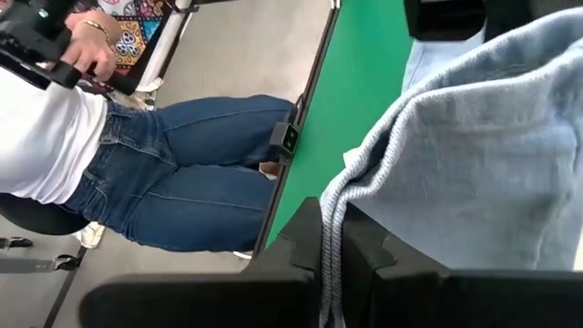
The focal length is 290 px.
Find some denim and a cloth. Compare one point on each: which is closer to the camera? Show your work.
Denim: at (173, 188), depth ≈ 70.6 cm
Cloth: at (53, 118), depth ≈ 61.2 cm
Comparison: 61.2 < 70.6
Answer: cloth
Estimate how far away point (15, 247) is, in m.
1.997
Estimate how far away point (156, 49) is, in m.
2.229
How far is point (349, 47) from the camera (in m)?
0.569
